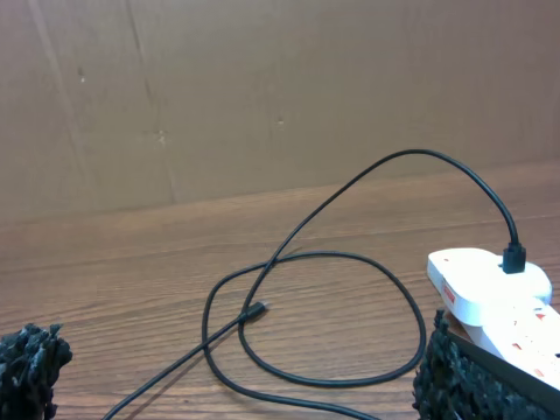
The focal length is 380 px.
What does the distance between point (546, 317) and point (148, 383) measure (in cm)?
30.9

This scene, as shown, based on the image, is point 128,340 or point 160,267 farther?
point 160,267

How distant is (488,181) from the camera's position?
1.892 feet

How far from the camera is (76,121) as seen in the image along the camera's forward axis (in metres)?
0.58

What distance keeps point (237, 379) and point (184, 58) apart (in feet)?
1.47

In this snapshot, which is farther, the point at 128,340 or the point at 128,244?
the point at 128,244

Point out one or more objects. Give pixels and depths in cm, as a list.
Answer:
- socket [491,296]: 28.5 cm
- brown cardboard wall [224,93]: 57.2 cm

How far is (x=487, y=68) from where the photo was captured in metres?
0.57

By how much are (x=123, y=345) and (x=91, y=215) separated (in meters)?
0.36

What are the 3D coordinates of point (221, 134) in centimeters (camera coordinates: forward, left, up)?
(59.8, 9.5, 12.0)

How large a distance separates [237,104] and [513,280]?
42.9 cm

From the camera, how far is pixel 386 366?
1.009 feet

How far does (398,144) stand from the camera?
616 millimetres

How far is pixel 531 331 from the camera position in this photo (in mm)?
289

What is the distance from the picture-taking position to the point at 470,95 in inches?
23.14

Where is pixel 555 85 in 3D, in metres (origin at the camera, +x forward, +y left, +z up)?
(0.587, -0.399, 0.181)

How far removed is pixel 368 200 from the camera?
570 mm

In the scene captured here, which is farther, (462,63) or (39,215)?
(39,215)
